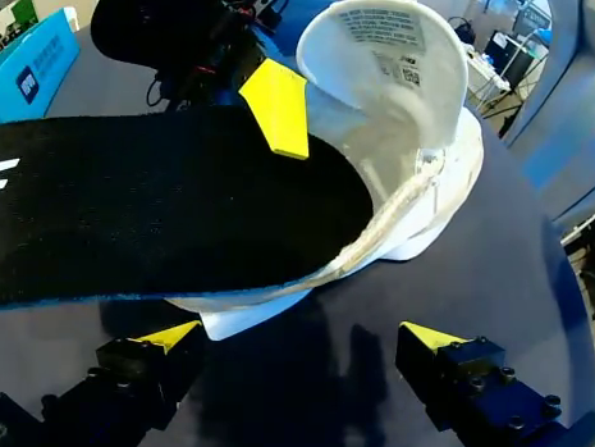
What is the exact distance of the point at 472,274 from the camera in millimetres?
196

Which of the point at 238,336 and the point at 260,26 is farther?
the point at 238,336

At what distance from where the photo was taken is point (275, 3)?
0.396 feet

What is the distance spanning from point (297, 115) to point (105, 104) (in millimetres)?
334

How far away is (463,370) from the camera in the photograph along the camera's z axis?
61mm

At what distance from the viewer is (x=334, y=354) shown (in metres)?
0.166

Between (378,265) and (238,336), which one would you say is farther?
(378,265)

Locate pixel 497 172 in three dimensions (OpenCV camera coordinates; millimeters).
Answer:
(237, -61, 254)

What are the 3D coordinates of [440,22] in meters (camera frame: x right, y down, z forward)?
(0.056, -0.079, 0.073)

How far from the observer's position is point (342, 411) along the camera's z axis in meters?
0.148

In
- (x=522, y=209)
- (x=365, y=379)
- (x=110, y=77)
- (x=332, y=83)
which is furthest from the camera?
(x=110, y=77)

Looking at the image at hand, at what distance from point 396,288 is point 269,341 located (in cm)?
9.9

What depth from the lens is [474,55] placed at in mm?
1554

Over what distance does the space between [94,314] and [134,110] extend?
0.236 metres

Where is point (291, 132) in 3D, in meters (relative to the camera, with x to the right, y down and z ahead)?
(-0.003, -0.036, 0.102)

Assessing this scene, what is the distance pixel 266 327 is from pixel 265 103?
139mm

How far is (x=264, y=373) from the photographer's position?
0.158 m

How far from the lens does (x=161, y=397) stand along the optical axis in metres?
0.065

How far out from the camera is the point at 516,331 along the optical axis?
17.2cm

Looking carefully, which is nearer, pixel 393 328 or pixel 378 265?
pixel 393 328

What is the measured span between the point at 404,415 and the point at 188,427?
5.94 inches

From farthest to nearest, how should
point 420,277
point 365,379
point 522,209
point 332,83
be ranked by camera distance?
point 522,209 > point 420,277 > point 365,379 > point 332,83

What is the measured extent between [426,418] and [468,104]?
39.1 centimetres
